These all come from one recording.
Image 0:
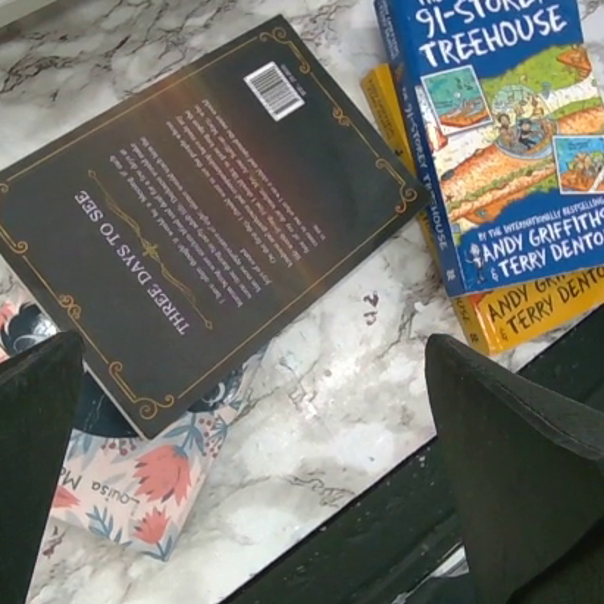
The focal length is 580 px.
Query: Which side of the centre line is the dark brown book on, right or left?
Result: Left.
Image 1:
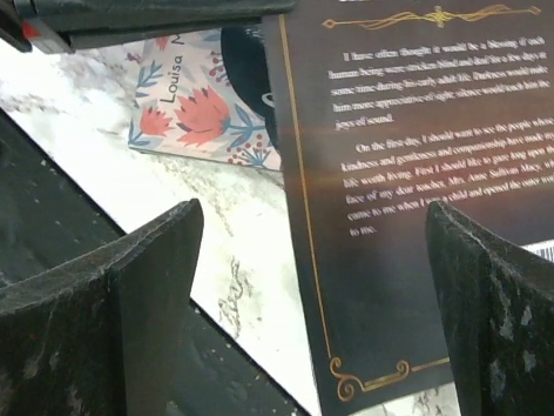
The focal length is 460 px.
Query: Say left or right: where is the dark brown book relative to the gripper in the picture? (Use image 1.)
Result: Right.
